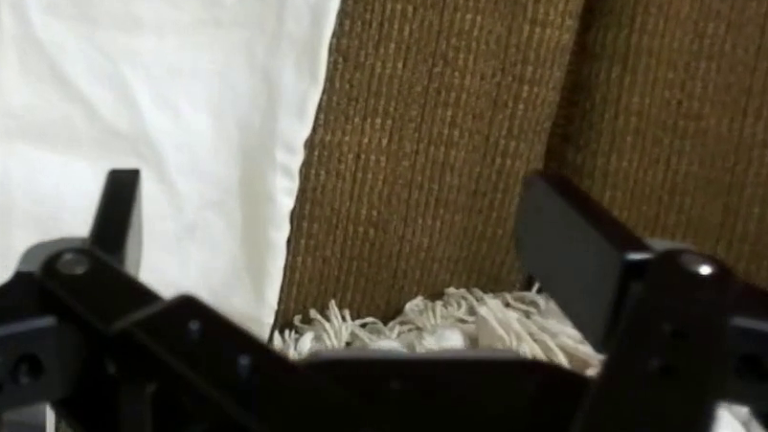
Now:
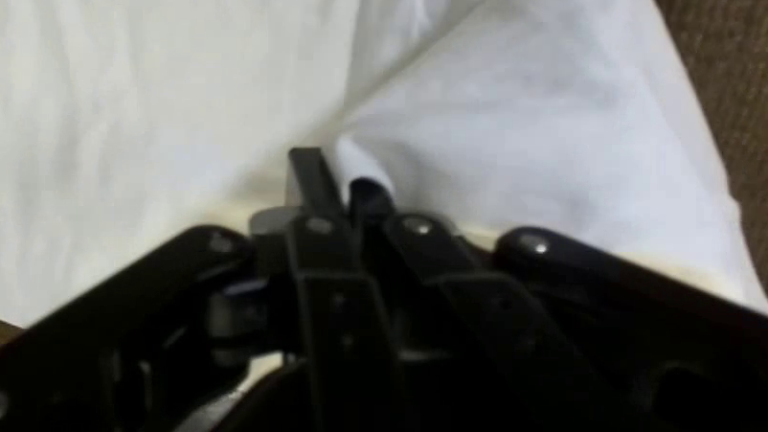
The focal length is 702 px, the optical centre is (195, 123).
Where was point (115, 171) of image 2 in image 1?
out of view
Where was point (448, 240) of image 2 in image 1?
on the gripper
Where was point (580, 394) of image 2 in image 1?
on the gripper
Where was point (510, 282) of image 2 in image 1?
on the gripper
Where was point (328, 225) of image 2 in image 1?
on the gripper
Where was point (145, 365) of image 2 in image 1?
on the gripper
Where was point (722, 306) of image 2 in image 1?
on the gripper
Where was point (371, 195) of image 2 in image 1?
on the gripper
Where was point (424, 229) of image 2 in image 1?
on the gripper
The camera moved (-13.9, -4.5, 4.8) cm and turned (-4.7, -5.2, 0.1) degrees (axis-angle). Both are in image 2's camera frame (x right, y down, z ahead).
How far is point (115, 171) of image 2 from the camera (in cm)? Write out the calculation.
Match in image 1: out of view, so can't triangulate
Depth by eye ≈ 25.0 cm
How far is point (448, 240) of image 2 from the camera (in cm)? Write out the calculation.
Match in image 1: it moves with the camera, so can't triangulate
Depth by eye ≈ 12.3 cm
